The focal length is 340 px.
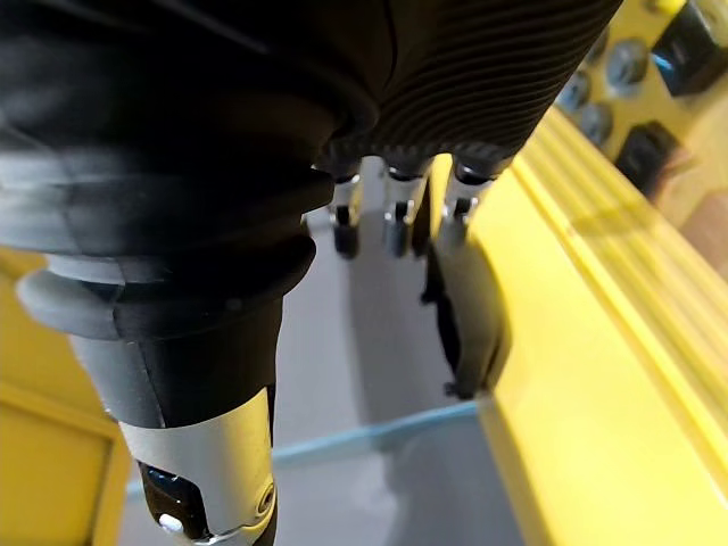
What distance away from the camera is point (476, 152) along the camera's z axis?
9.9 centimetres

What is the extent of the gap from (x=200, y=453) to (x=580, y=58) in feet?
0.396

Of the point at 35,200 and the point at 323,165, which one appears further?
the point at 323,165

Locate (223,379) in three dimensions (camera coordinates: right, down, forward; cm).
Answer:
(-2.7, 1.8, 6.9)

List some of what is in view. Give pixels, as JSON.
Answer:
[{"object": "grey wall", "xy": [341, 374]}, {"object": "yellow shelf", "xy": [593, 386]}, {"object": "black plastic housing", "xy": [465, 312]}]

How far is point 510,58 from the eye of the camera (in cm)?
7.0

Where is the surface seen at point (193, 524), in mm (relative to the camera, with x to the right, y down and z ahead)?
(-40, 57, 83)

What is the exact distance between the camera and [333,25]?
0.152 feet

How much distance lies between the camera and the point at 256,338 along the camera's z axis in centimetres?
6.8

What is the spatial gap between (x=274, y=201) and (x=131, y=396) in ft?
0.154

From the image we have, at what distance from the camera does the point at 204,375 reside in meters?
0.067

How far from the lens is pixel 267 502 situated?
9.8cm

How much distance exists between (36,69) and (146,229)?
0.068 ft

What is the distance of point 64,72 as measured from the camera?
0.123ft

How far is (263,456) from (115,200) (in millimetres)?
71

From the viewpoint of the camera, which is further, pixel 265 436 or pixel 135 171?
pixel 265 436

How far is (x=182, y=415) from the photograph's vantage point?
70mm
